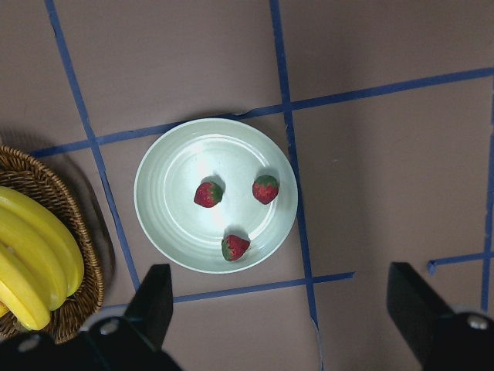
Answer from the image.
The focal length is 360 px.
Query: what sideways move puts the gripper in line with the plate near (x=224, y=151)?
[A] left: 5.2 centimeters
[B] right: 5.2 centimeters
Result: [A] left: 5.2 centimeters
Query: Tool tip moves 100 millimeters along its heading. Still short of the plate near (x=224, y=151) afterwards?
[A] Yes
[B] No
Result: [A] Yes
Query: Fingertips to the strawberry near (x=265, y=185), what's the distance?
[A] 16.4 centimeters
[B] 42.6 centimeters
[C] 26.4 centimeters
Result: [C] 26.4 centimeters
